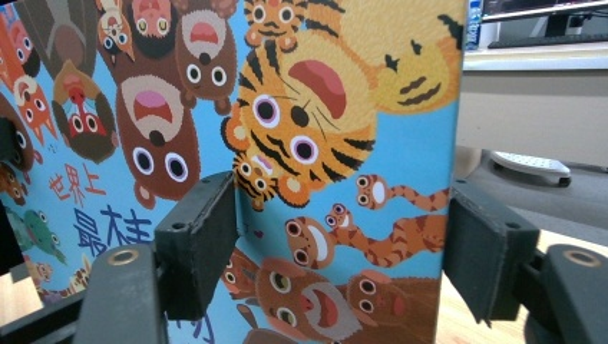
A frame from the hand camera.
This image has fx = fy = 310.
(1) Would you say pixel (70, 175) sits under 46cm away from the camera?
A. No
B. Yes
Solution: B
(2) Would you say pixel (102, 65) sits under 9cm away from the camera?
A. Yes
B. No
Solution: B
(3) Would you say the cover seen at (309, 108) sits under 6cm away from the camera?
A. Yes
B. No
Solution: B
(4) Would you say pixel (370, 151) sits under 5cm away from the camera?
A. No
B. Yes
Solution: A
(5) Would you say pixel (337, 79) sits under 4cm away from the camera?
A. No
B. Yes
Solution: A
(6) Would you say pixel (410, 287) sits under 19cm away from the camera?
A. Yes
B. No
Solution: A
